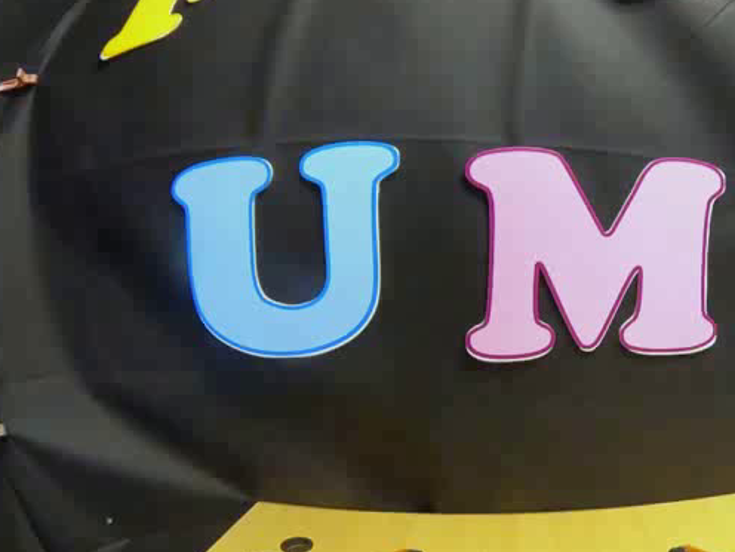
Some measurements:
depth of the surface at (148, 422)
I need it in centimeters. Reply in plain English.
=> The surface at (148, 422) lies at roughly 79.1 cm from the camera.
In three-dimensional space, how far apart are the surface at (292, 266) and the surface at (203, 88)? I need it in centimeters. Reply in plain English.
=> The real-world distance between the surface at (292, 266) and the surface at (203, 88) is approximately 38.6 cm.
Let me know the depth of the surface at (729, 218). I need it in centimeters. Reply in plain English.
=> The z-distance from the camera to the surface at (729, 218) is 51.7 cm.
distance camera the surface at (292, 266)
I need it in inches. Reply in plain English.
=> Looking through the camera, the surface at (292, 266) is about 26.9 in away.
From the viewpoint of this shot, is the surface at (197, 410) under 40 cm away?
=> no
